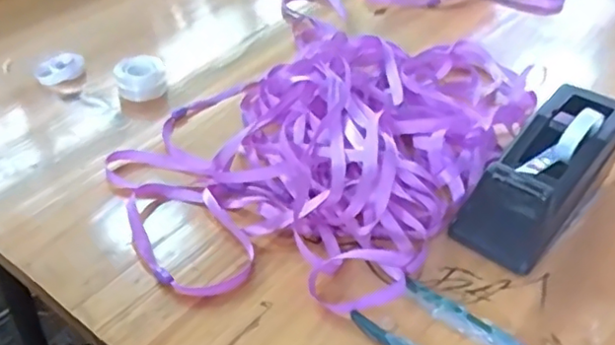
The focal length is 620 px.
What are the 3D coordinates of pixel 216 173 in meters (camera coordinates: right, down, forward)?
(-0.072, 0.001, 0.483)

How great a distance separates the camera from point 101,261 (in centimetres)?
41.2

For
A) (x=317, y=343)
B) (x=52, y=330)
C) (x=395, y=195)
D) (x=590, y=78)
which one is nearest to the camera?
(x=317, y=343)

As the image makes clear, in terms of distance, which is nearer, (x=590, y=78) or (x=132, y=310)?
(x=132, y=310)

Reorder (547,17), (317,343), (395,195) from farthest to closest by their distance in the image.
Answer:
(547,17) > (395,195) > (317,343)

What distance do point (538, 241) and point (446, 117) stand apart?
0.386 ft

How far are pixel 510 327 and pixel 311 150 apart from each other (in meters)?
0.181

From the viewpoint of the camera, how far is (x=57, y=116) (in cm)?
58.7

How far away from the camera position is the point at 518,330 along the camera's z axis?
1.342ft

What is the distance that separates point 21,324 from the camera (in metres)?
1.191

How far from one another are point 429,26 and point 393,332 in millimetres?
439

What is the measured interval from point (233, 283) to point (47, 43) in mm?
399

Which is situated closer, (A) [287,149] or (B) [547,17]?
(A) [287,149]

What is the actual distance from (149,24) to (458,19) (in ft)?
1.177

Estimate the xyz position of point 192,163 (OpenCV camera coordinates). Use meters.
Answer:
(-0.099, -0.008, 0.521)

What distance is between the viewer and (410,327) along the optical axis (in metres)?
0.399

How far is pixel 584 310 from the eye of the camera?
426mm

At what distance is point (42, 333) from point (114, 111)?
0.769 metres

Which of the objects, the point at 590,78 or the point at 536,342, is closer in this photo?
the point at 536,342

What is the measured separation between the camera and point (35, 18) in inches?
27.31

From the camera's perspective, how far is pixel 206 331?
15.13 inches

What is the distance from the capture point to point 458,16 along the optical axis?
2.490ft

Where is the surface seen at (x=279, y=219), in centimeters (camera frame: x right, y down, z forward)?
(-2.1, 3.4, 44.9)
